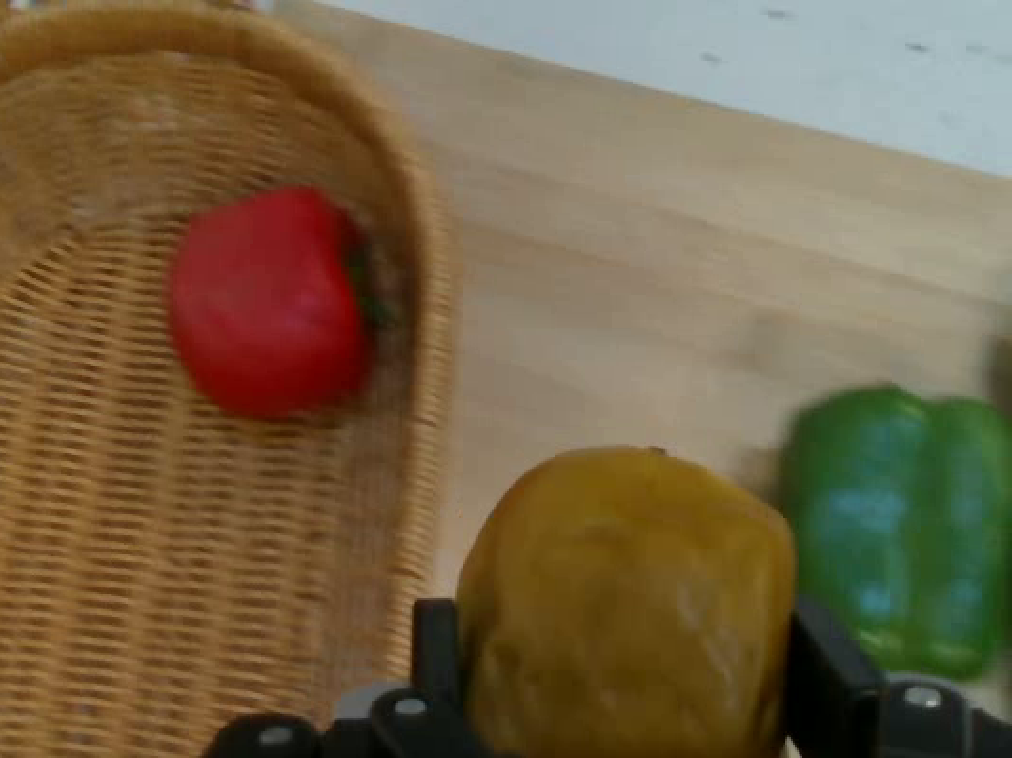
Need the farther of the green bell pepper @ (900,524) and the red pepper @ (267,299) from the camera. -> the red pepper
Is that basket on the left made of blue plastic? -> No, it's tan and woven.
the red pepper @ (267,299) how wide
Use centimetres. -> 7 cm
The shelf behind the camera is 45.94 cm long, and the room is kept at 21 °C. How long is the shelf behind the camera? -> 45.94 cm
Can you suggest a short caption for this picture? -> Gripper at work among colourful produce
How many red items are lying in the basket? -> There is one red item in the basket.
